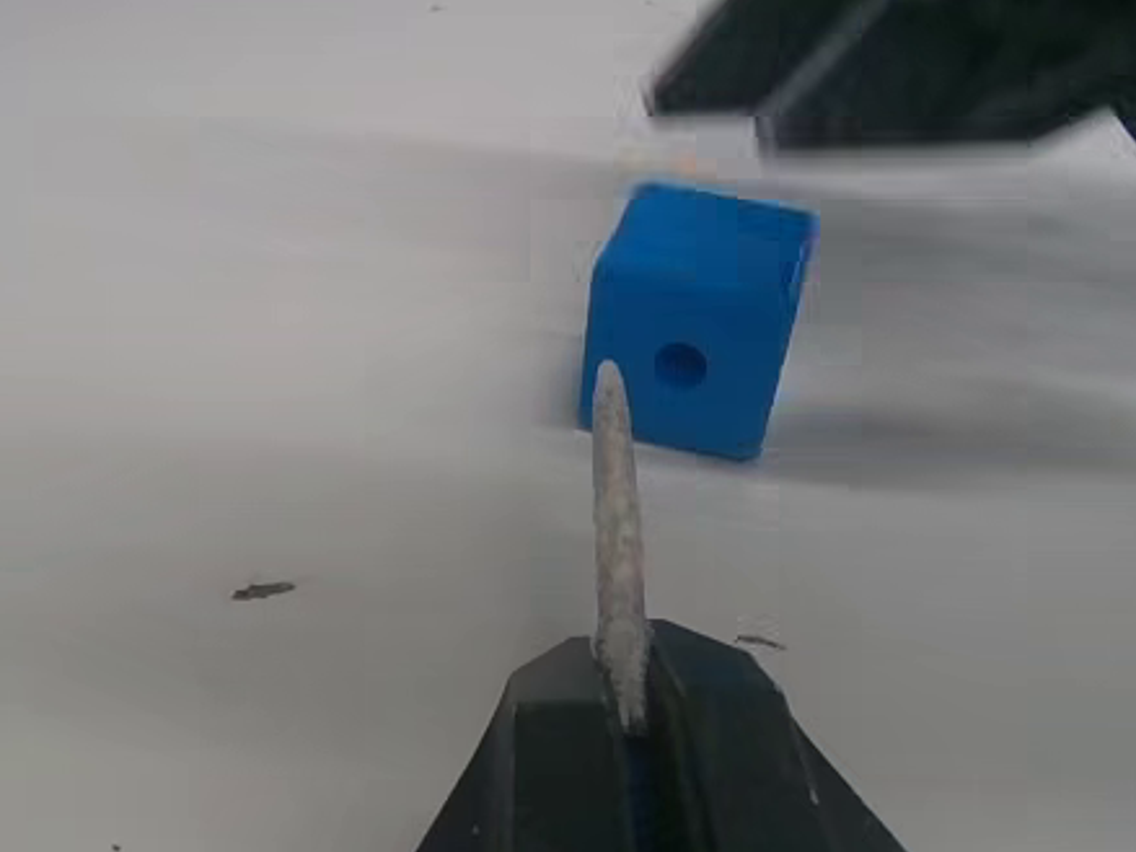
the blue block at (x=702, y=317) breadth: 28 mm
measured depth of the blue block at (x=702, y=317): 141 mm
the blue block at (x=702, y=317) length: 40 mm
